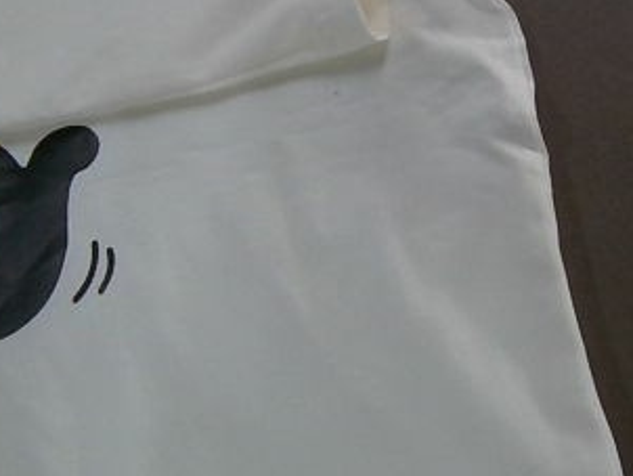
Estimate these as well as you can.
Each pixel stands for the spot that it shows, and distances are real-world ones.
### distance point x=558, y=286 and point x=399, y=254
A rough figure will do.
approx 5 centimetres

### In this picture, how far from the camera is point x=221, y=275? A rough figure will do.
Somewhere near 32 centimetres.

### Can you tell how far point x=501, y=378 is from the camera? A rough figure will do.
Looks like 28 centimetres.

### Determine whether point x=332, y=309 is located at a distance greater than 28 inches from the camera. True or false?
False

